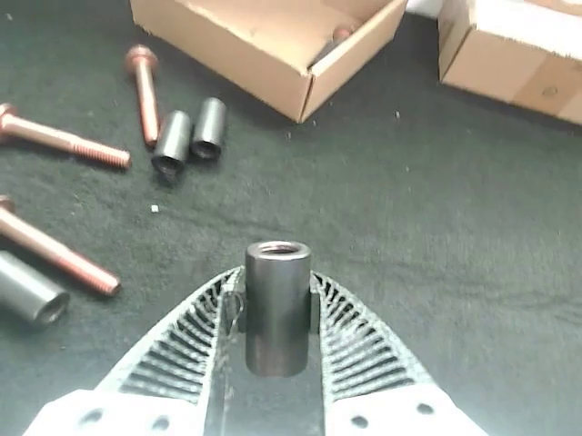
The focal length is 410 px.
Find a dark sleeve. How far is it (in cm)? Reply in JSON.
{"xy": [277, 317], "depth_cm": 11.8}
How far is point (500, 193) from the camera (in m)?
0.281
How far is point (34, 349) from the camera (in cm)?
17.7
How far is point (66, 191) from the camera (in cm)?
21.9
